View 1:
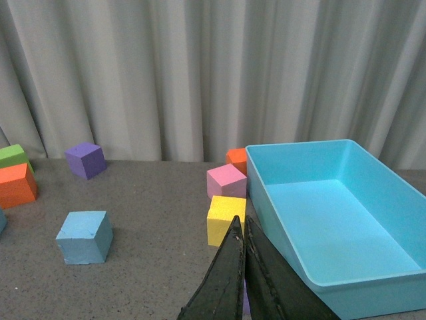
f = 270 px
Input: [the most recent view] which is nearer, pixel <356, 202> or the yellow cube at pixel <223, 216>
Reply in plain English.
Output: The yellow cube at pixel <223, 216>, it seems.
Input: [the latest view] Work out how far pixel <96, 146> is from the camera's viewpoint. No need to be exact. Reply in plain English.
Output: That's 25 inches.
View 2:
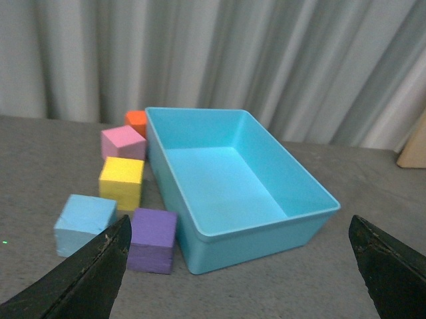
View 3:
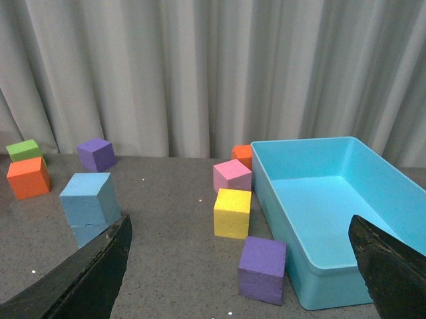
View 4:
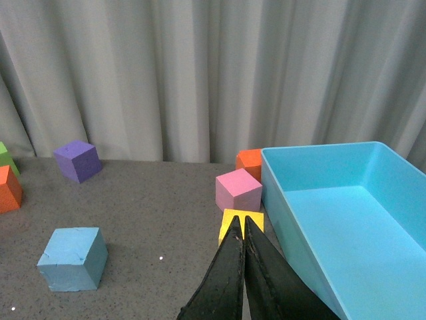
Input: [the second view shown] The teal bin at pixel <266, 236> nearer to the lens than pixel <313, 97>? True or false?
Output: true
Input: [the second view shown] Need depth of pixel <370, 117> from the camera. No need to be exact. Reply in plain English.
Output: Roughly 32 inches.
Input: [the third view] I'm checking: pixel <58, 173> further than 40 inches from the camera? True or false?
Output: false
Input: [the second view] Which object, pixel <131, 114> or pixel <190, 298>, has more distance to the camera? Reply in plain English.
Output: My answer is pixel <131, 114>.
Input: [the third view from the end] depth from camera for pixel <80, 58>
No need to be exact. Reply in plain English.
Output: 21 inches, roughly.
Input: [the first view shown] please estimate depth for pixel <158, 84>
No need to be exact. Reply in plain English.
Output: It's about 25 inches away.
